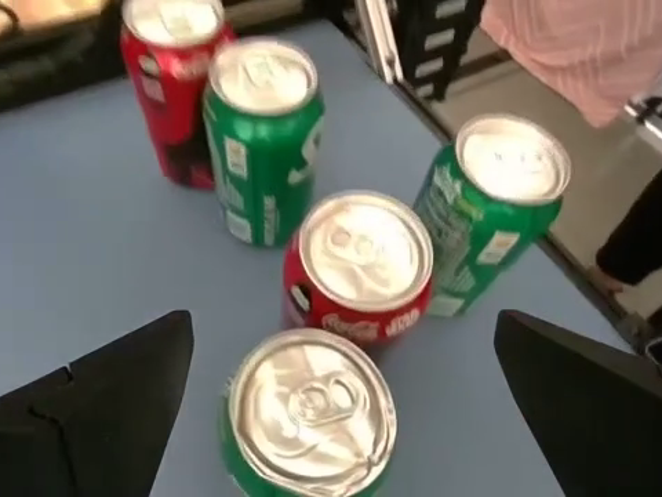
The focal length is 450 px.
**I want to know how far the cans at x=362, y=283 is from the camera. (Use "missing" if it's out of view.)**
174 millimetres

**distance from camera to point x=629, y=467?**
72 millimetres

